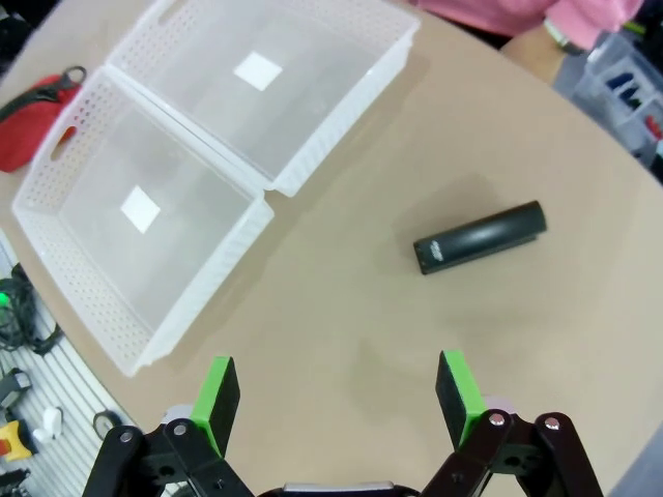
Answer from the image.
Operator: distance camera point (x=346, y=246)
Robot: It's about 35.8 cm away.
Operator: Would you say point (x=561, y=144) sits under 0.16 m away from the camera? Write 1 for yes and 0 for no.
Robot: 0
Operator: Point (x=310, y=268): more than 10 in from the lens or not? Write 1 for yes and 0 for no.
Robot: 1
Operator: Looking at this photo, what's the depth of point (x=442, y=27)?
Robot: It's about 36.5 cm away.
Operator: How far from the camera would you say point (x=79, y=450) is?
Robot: Point (x=79, y=450) sits about 53.0 cm away.
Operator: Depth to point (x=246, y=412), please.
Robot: Around 35.6 cm.
